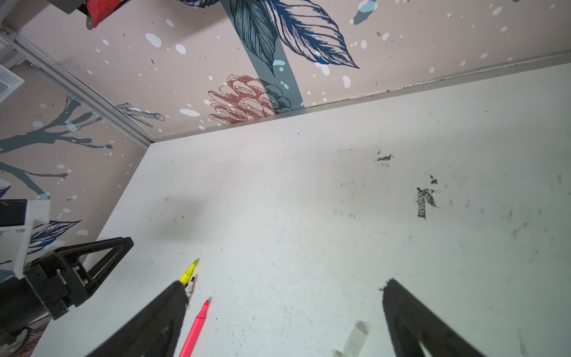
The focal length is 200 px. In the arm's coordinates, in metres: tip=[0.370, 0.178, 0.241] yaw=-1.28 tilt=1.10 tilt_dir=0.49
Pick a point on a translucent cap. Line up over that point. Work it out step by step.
Translucent cap: at (355, 338)
Going straight down, the gripper lands at: (347, 313)
Offset right in the image ≈ 0.006 m
Offset up in the image ≈ -0.025 m
Image right, in the arm's axes = (cos(yaw), sin(yaw)) = (cos(-1.28), sin(-1.28)) = (0.287, -0.958)
Image up, in the arm's axes = (-sin(yaw), cos(yaw)) = (0.958, 0.287)
Move = offset right * image right + offset up * image up = 0.006 * (0.287, -0.958) + (-0.025) * (0.958, 0.287) = (-0.022, -0.013) m
Target = tip + move = (0.370, 0.178) + (-0.022, -0.013) = (0.348, 0.165) m
Length of the move = sqrt((-0.022)^2 + (-0.013)^2) = 0.026 m
Lined up before moving (within 0.02 m)? 0.026 >= 0.02, so no
